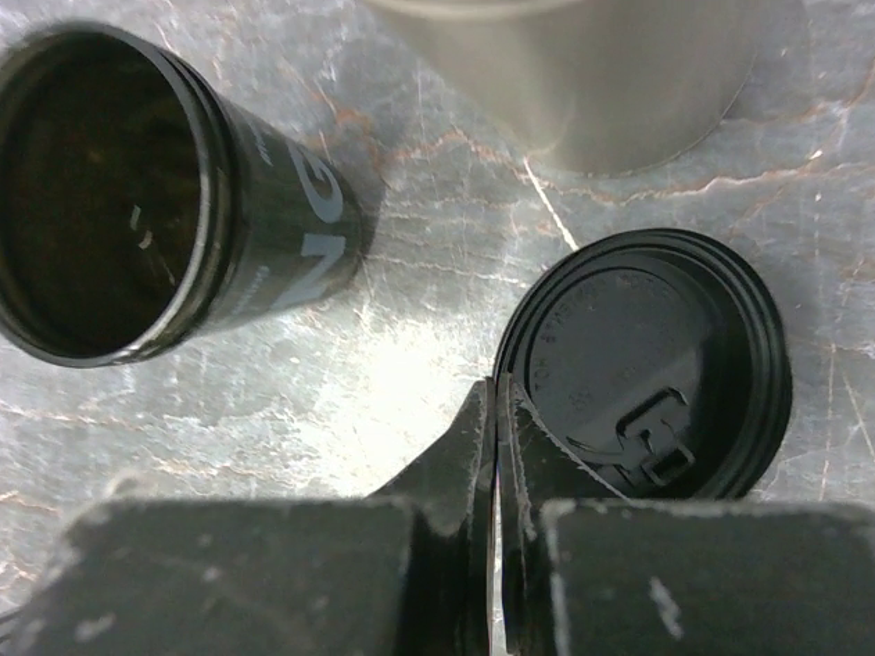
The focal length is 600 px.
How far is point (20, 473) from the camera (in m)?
0.307
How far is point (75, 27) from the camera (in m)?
0.153
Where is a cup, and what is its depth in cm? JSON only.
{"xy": [154, 222], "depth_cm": 21.4}
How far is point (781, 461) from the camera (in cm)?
21.1
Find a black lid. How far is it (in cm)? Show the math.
Position in the image: (644, 357)
Endpoints: (533, 288), (782, 433)
Size in the image = √((782 − 533)² + (433 − 288)²) = 288 px
Real size ≈ 9.1 cm
Distance = focal length × real size / size in the image = 600 × 9.1 / 288 = 19.0 cm
